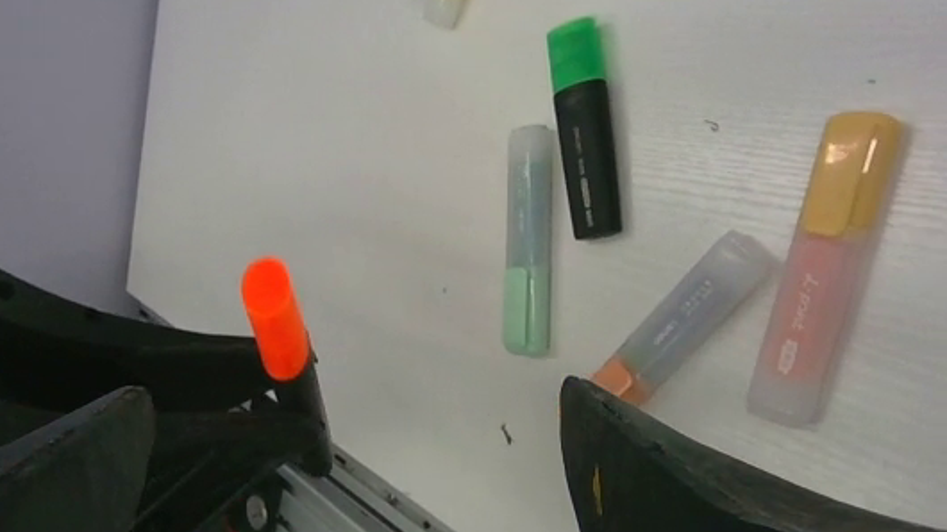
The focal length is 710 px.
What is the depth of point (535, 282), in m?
0.359
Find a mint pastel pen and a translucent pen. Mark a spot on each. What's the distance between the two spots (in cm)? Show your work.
Mint pastel pen: pixel (527, 240), depth ≈ 35.6 cm
Translucent pen: pixel (688, 322), depth ≈ 29.7 cm
Difference in the image plane ≈ 6.9 cm
Depth difference = 35.6 − 29.7 = 5.9 cm
Distance = √(difference in the image plane² + depth difference²) = √(6.9² + 5.9²) = 9.1 cm
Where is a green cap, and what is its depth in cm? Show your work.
Pixel: (572, 52)
Opposite edges: (549, 58), (604, 51)
Size in pixels = √((604 − 549)² + (58 − 51)²) = 55 px
Physical size ≈ 2.6 cm
Depth = focal length × physical size / size in pixels = 710 × 2.6 / 55 = 33.6 cm
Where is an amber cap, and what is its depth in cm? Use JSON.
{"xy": [849, 168], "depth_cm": 24.2}
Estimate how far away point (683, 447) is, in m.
0.103
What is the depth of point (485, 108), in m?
0.396
